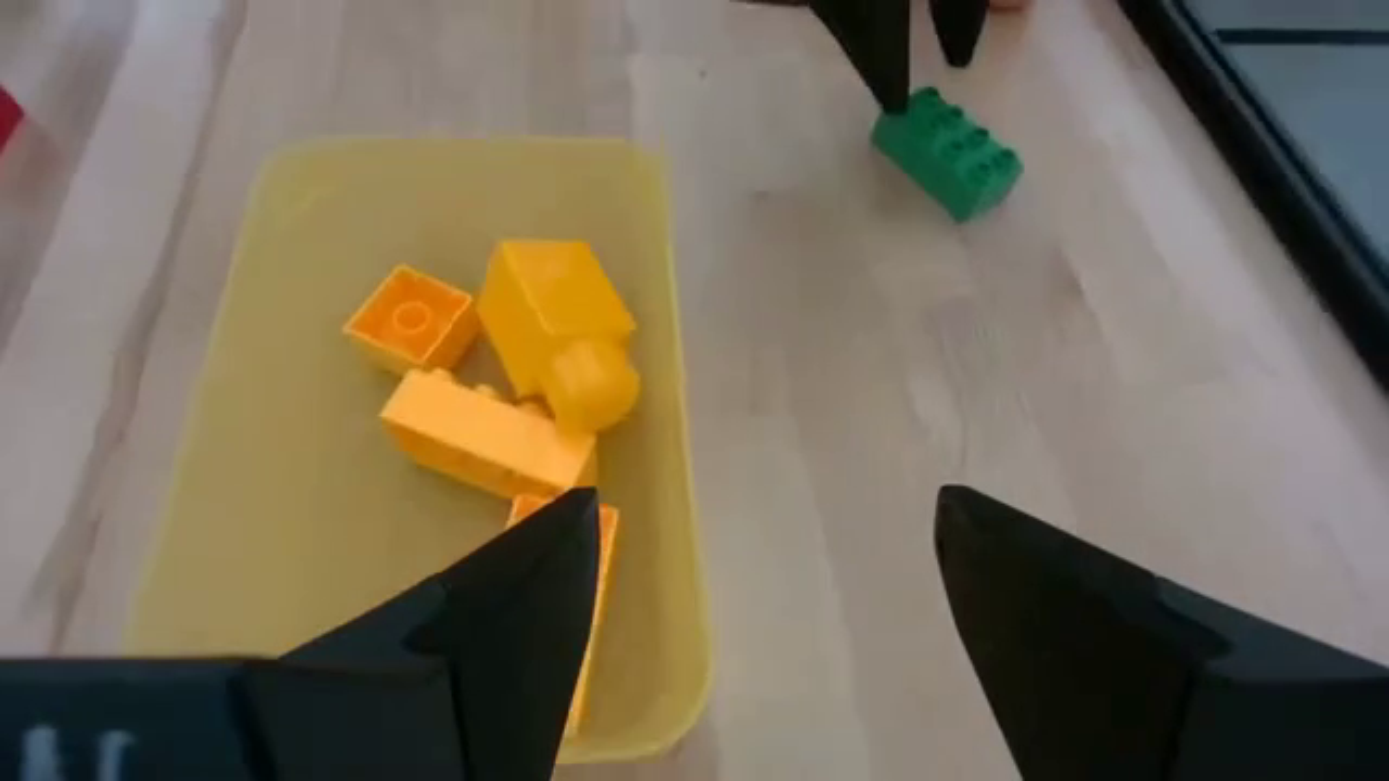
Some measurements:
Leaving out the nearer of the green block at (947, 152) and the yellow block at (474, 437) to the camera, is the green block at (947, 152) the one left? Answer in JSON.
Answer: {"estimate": "yes"}
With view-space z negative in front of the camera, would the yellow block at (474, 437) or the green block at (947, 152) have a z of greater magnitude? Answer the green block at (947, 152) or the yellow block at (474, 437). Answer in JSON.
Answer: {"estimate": "the green block"}
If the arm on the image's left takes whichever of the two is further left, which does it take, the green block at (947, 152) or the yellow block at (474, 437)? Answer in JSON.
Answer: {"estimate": "the yellow block"}
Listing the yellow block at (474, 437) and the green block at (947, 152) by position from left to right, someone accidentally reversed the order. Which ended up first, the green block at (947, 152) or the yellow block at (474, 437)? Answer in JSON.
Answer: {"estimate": "the green block"}
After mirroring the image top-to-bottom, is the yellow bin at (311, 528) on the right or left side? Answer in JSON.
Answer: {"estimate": "left"}
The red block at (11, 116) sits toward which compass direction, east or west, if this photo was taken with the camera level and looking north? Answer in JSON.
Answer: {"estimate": "west"}
